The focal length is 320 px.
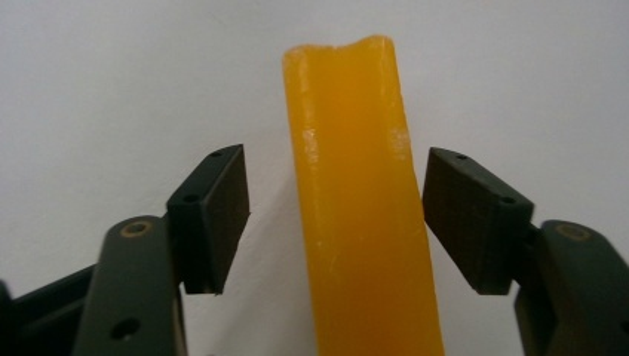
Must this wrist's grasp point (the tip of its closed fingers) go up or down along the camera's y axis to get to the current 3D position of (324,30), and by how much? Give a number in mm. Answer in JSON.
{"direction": "up", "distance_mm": 67}

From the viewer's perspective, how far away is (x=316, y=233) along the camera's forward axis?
3.11 inches

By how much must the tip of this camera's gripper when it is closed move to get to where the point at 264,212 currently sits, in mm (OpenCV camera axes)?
(-27, 20, 36)

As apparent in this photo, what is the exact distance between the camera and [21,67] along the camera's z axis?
0.156m

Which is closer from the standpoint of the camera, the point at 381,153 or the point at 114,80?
the point at 381,153

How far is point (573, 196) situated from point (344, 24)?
5.18 inches

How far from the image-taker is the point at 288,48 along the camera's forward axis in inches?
6.09

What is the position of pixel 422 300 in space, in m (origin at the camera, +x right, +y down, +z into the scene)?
(0.025, 0.028, 0.074)

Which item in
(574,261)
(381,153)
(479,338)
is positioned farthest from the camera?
(479,338)

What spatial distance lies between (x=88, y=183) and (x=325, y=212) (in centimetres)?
12.4

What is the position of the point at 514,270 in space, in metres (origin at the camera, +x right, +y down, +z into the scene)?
(0.049, 0.023, 0.078)

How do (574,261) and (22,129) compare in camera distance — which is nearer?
(574,261)

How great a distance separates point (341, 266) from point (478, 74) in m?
0.126

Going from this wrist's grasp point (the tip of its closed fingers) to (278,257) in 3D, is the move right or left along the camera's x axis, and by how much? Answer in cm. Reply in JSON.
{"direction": "left", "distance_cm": 2.1}

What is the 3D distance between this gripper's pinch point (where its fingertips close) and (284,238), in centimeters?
5.0

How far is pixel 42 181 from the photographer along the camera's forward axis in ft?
0.484

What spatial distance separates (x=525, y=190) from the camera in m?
0.144

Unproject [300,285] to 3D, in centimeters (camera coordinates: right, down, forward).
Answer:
(-0.6, 4.6, 13.9)

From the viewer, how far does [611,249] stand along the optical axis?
0.065m

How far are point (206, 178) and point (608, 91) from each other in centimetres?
18.3

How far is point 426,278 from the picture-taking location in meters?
0.074

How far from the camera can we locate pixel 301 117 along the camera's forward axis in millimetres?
85

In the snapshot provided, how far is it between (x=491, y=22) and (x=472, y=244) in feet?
0.412

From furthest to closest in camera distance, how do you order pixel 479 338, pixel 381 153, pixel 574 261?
pixel 479 338, pixel 381 153, pixel 574 261

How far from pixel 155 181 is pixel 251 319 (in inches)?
2.97

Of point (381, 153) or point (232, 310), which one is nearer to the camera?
point (381, 153)

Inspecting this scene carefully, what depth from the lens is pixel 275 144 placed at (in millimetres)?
148
